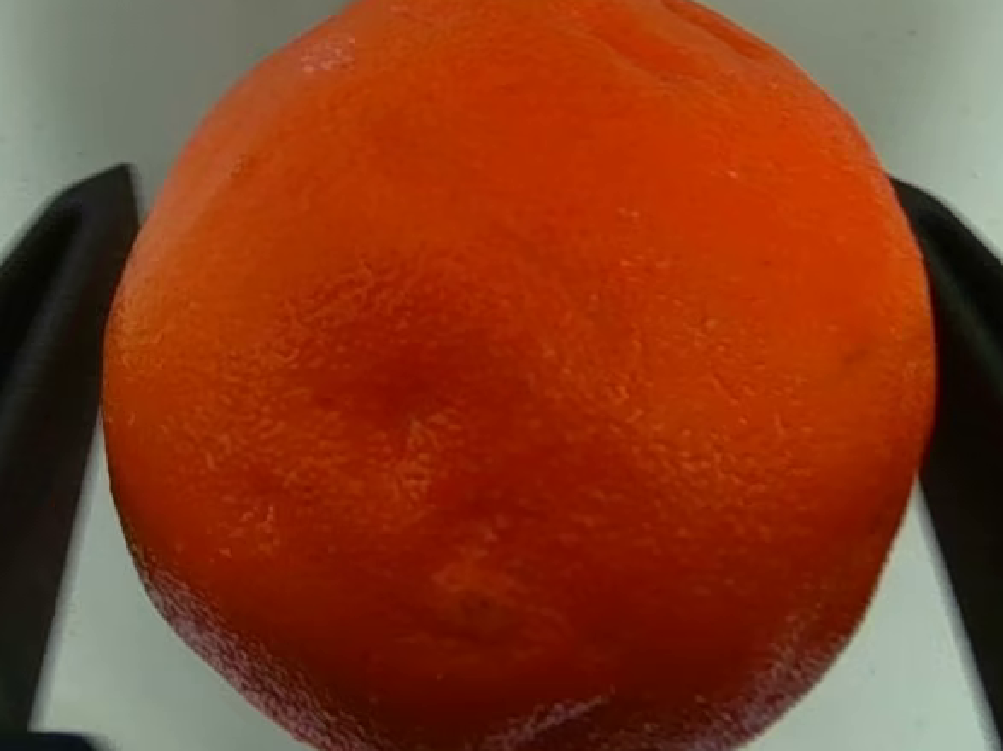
Could you tell me the width of the orange? [centimetres] Format: JSON
=> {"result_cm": 5.8}
What's the z-distance of the orange from the camera? [centimetres] Format: JSON
=> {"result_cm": 6.7}
